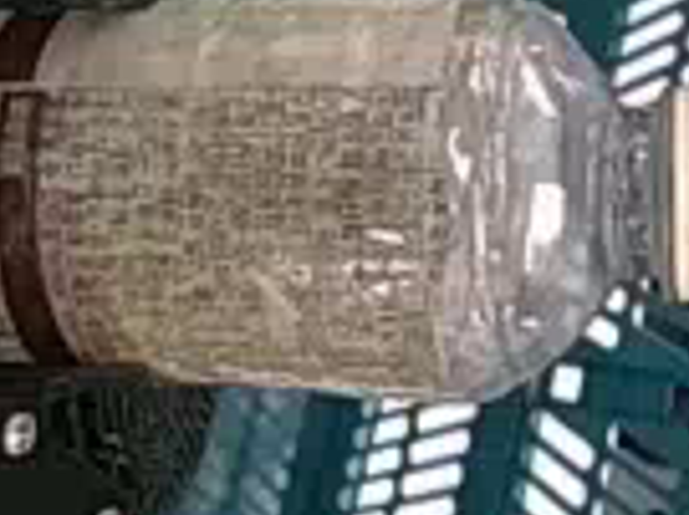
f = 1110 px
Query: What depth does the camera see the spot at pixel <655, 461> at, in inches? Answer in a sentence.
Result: The spot at pixel <655, 461> appears at a camera distance of 14.4 inches.
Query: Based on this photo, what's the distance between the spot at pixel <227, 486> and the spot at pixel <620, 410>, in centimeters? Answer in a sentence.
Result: Taking depth into account, the spot at pixel <227, 486> and the spot at pixel <620, 410> are 17.6 centimeters apart.
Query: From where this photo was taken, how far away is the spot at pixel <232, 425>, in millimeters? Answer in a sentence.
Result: The spot at pixel <232, 425> sits 480 millimeters from the camera.
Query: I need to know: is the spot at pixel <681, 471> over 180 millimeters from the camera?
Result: Yes.
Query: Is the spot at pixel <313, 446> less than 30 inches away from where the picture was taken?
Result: Yes.
